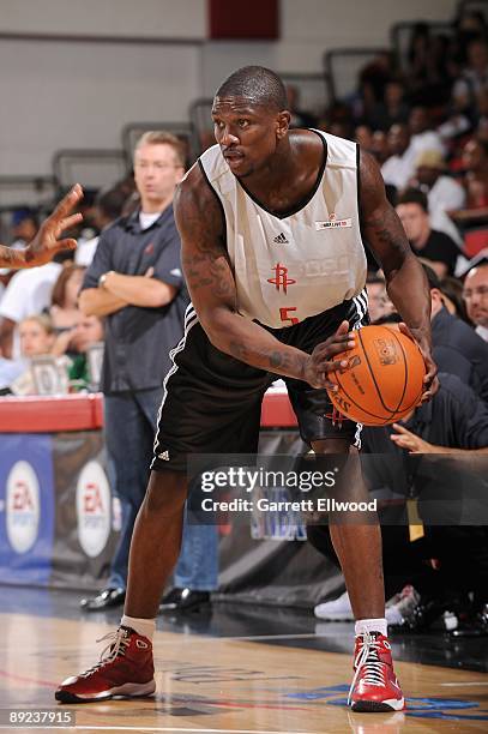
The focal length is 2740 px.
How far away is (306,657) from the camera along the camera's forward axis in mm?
9478

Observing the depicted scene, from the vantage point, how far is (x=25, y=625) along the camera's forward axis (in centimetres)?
1143

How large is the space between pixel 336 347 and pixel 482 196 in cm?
1577

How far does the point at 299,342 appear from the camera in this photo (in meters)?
7.92

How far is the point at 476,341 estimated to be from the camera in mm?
11044

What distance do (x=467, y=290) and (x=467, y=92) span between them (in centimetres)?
1736

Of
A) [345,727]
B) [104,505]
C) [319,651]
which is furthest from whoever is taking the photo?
[104,505]

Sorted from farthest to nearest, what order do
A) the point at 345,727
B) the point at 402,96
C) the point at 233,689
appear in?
the point at 402,96 → the point at 233,689 → the point at 345,727

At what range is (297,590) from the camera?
40.3 ft

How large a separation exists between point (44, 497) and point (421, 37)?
59.7 ft

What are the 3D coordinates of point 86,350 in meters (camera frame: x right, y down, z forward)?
(-0.91, -0.09, 15.95)

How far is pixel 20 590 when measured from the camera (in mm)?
14412

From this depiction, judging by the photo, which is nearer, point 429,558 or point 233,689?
point 233,689

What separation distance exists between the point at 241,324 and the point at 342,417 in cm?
54

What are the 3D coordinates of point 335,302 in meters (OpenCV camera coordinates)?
(0.26, -0.18, 7.81)

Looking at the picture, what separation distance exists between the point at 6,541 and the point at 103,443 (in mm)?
1519

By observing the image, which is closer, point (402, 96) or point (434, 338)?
point (434, 338)

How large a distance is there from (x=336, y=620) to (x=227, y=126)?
14.9ft

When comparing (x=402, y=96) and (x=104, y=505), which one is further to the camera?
(x=402, y=96)

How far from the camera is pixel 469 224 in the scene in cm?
2264

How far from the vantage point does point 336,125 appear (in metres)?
30.2

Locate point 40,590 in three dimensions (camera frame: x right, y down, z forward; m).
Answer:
(-1.07, 1.17, 14.37)

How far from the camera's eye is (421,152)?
26.1 meters
